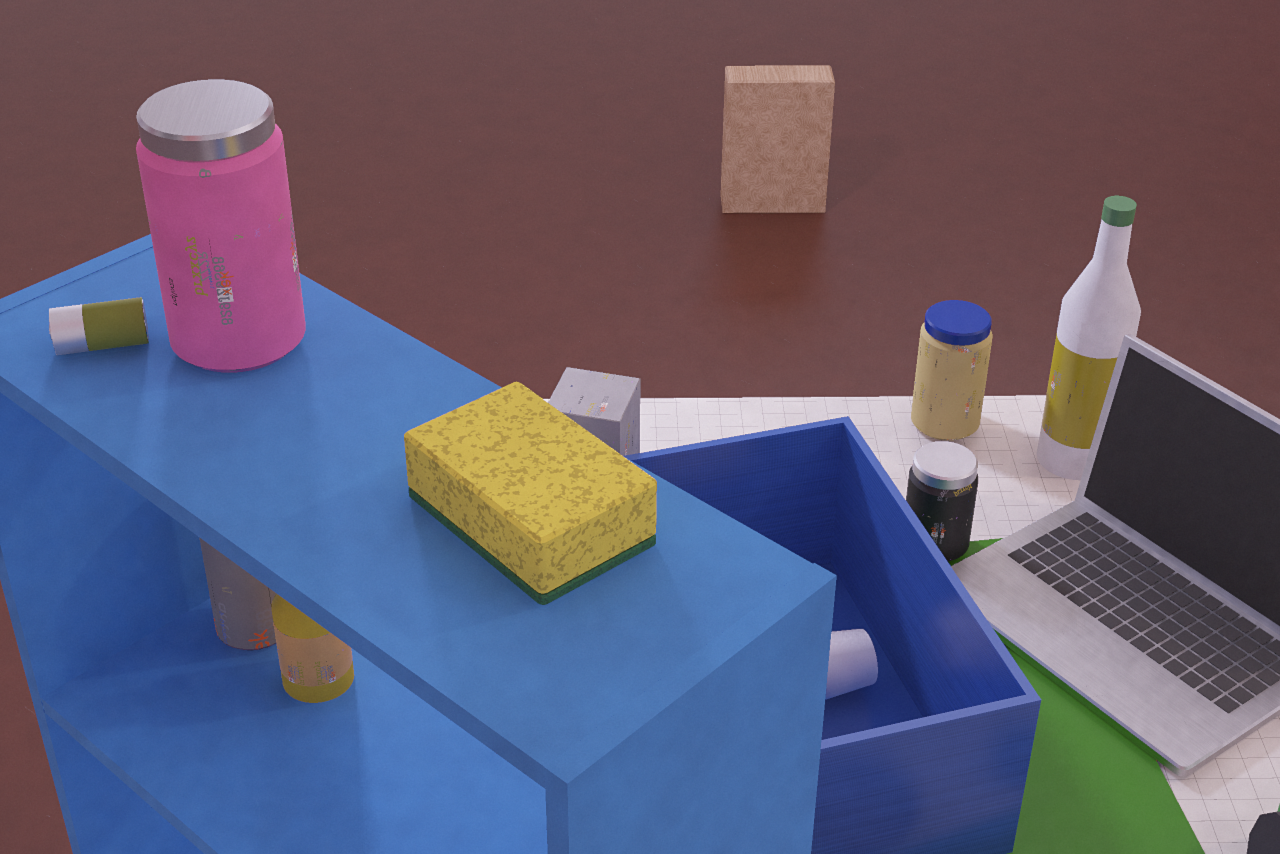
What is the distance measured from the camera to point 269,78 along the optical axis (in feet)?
14.261

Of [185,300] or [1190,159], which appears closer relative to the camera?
[185,300]

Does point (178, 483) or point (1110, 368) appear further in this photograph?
point (1110, 368)

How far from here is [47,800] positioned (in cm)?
248.9

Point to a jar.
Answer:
(221, 224)

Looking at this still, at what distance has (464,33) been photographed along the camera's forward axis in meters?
4.566

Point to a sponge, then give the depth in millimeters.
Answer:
(531,491), 840 millimeters

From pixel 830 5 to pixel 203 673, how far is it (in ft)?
12.551

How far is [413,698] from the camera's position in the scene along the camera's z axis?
1.181 metres

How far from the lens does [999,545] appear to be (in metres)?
1.748

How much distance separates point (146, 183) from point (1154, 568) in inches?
43.89

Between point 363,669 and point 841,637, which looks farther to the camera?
point 841,637

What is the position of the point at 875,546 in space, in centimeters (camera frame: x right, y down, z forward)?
(21.0, 10.7, 161.5)

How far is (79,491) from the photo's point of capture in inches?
44.59

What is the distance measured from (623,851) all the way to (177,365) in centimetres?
38.1

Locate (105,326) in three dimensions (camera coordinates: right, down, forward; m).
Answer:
(-0.292, -0.055, 0.990)

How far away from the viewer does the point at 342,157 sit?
402.1 centimetres

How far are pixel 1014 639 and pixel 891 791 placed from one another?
32.4cm

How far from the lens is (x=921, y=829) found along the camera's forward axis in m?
1.403
